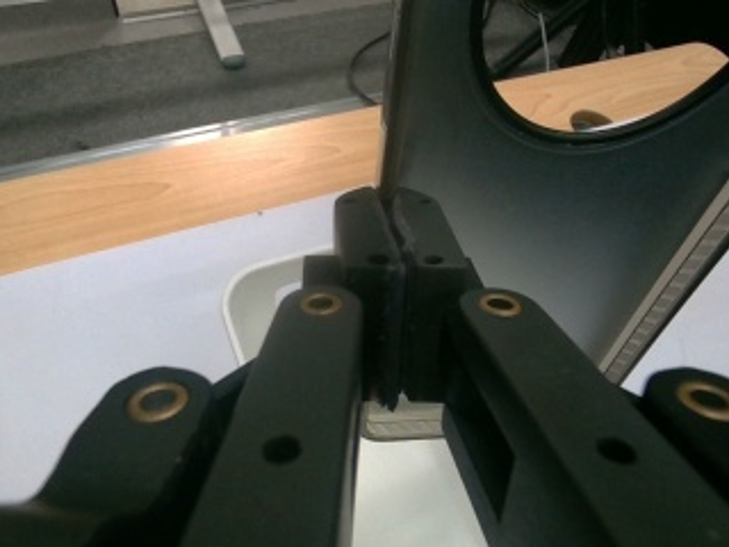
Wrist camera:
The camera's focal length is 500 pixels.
the spot at (3, 35) z distance from camera - 129 centimetres
closer to viewer the case at (552, 206) vs the spot at (363, 23) - The case at (552, 206)
the spot at (99, 140) camera range - 116 centimetres
nearer the camera, the spot at (160, 340) or the spot at (472, 249) - The spot at (472, 249)
farther item, the spot at (586, 245) vs the spot at (445, 117) - The spot at (586, 245)
the spot at (99, 140) → the case at (552, 206) length - 127 centimetres
